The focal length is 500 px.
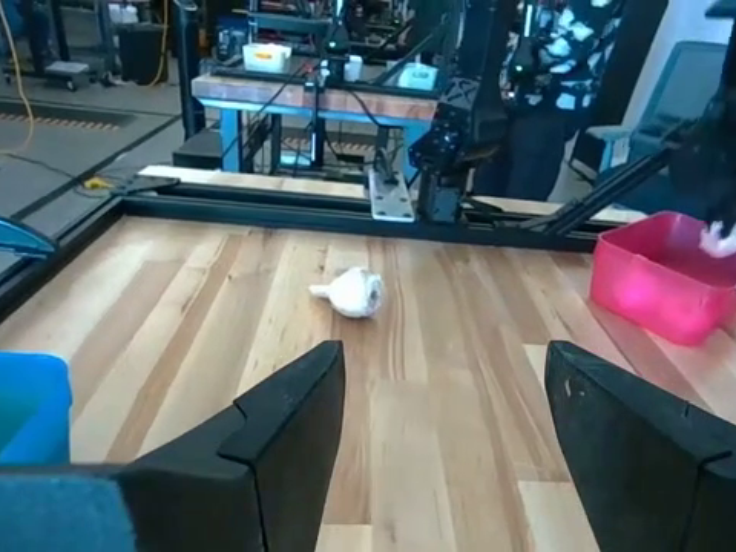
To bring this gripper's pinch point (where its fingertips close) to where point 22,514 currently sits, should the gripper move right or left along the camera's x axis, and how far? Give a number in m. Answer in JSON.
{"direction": "left", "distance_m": 0.043}

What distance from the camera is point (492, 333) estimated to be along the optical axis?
43.0cm

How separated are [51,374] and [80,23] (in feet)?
19.516

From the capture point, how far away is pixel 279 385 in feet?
0.265

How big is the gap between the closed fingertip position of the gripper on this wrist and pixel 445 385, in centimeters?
26.4

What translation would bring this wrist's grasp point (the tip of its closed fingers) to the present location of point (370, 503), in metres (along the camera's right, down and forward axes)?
(-0.017, 0.105, 0.164)

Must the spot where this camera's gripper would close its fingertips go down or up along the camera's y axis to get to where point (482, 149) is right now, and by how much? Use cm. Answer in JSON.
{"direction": "up", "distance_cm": 15.9}

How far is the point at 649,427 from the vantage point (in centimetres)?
6.5

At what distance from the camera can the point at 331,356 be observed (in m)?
0.094

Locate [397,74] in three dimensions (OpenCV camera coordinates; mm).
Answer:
(102, -675, 1663)

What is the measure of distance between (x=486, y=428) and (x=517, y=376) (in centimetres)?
6.8

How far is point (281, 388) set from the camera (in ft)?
0.263

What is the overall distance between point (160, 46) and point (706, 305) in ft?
18.715

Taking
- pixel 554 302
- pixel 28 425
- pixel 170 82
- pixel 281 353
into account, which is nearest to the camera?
pixel 28 425

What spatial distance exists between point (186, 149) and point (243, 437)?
2.145 metres

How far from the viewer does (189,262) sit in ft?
1.624

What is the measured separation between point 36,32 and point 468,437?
19.001 ft

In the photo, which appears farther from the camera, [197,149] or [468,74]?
[197,149]

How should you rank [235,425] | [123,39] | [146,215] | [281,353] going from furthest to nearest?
[123,39], [146,215], [281,353], [235,425]

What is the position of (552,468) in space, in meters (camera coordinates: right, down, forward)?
(0.115, 0.120, 0.300)

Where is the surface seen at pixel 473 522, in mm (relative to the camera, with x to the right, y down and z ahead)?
(57, 134, 265)

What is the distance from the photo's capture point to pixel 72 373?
1.141 ft

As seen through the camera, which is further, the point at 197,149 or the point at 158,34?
the point at 158,34

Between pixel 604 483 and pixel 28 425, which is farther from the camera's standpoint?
pixel 28 425

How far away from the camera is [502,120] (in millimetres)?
535

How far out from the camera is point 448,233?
590 millimetres

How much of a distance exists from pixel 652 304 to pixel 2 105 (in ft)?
16.490
